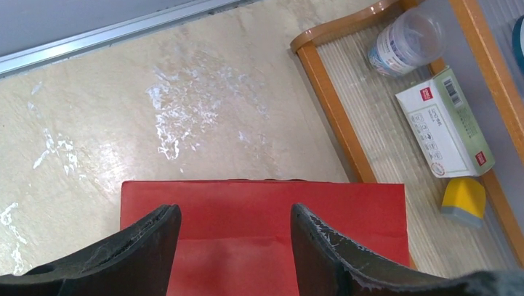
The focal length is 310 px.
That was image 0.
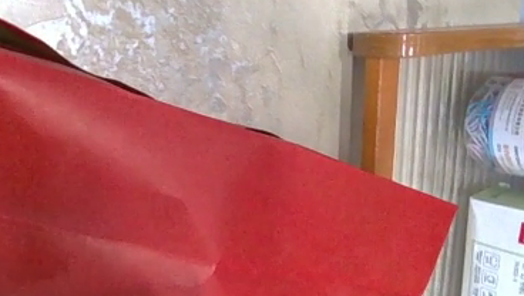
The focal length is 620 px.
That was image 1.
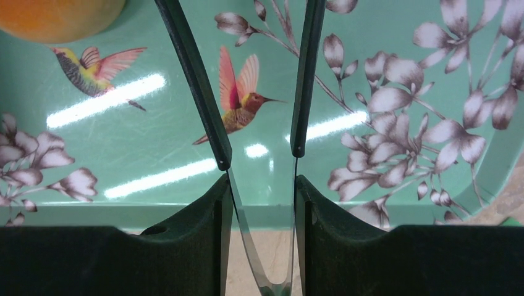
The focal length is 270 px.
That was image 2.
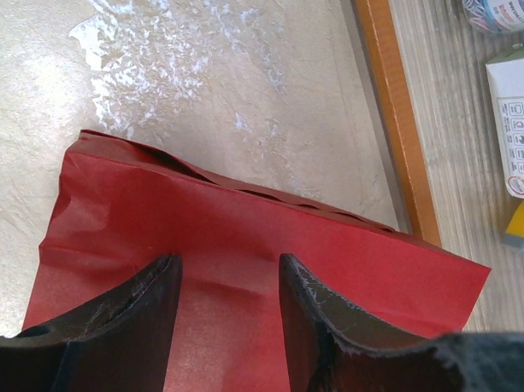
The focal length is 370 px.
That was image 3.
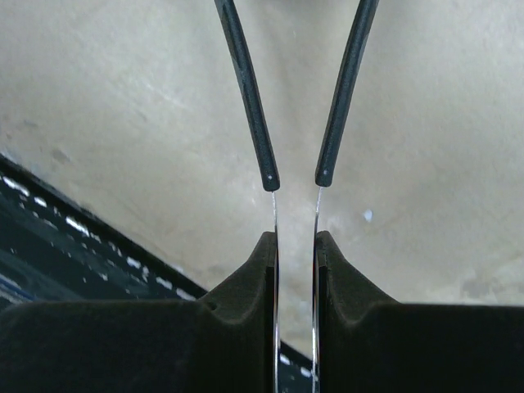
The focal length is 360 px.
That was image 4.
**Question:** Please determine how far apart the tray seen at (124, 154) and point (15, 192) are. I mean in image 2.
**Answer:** Roughly 87 mm in a straight line.

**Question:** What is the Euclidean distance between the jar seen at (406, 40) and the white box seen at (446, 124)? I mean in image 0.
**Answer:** Straight line: 96 mm.

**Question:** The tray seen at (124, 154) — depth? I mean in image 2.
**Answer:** Estimated at 185 mm.

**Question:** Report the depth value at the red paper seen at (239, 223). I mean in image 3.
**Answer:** 162 mm.

